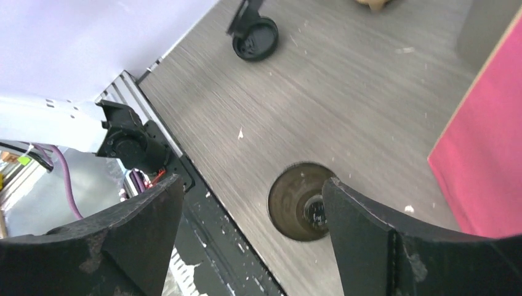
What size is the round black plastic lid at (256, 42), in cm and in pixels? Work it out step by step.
Actual size ≈ 8.9 cm
Opposite edges: (239, 56), (276, 27)
Size in the image = √((276 - 239)² + (56 - 27)²) = 47 px
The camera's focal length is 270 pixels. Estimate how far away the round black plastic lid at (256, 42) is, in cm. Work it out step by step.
Depth = focal length × actual size / size in the image = 270 × 8.9 / 47 = 51.1 cm
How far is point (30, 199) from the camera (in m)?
0.656
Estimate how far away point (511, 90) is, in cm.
14.7
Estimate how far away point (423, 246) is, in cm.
6.0
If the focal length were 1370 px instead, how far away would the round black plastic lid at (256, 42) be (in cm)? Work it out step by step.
Depth = focal length × actual size / size in the image = 1370 × 8.9 / 47 = 259.4 cm
